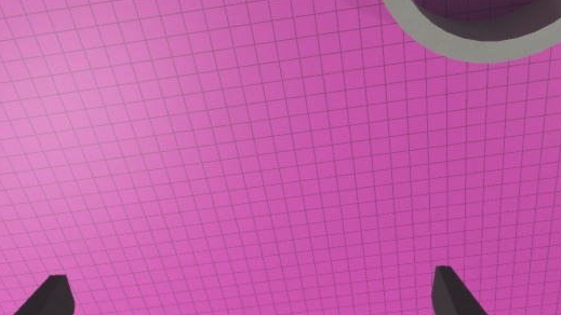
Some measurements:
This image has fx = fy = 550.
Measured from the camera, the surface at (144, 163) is 0.256 m away.
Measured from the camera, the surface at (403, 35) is 0.224 m away.
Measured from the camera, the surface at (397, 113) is 0.242 m away.
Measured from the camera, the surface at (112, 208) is 0.270 m away.
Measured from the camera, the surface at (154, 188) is 0.263 m away.
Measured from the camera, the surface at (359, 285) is 0.295 m away.
